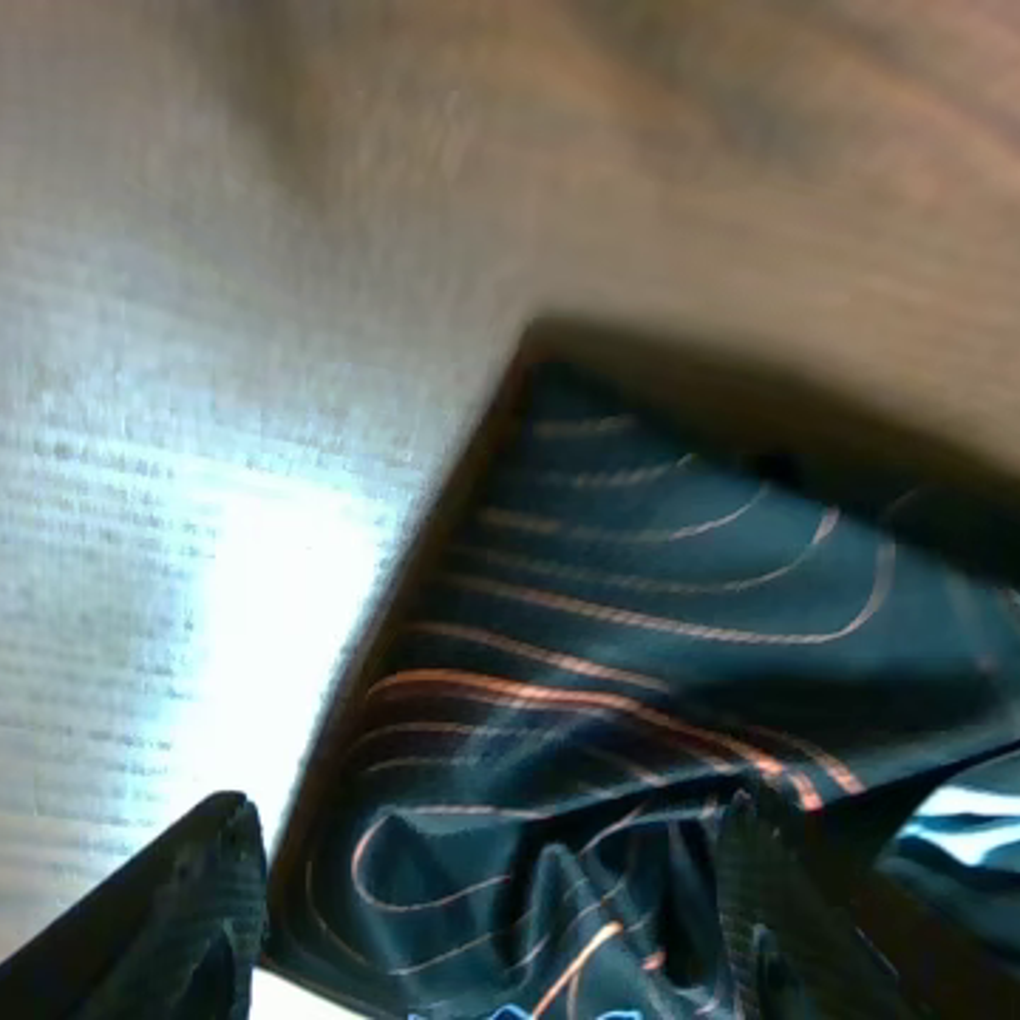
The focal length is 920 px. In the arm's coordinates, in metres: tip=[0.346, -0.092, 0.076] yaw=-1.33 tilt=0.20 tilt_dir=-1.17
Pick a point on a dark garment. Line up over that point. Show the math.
Dark garment: pixel (704, 627)
Where the gripper would land: (401, 499)
Error right in the image: about 0.048 m
Error up in the image: about -0.013 m
Image right, in the arm's axes = (cos(yaw), sin(yaw)) = (cos(-1.33), sin(-1.33)) = (0.238, -0.971)
Image up, in the arm's axes = (-sin(yaw), cos(yaw)) = (0.971, 0.238)
Move = error right * image right + error up * image up = 0.048 * (0.238, -0.971) + (-0.013) * (0.971, 0.238) = (-0.001, -0.050) m
New position = tip + move = (0.346, -0.092) + (-0.001, -0.050) = (0.345, -0.142) m
Length of the move = sqrt((-0.001)^2 + (-0.050)^2) = 0.050 m
Lined up to begin with (within 0.02 m)? 0.050 >= 0.02, so no
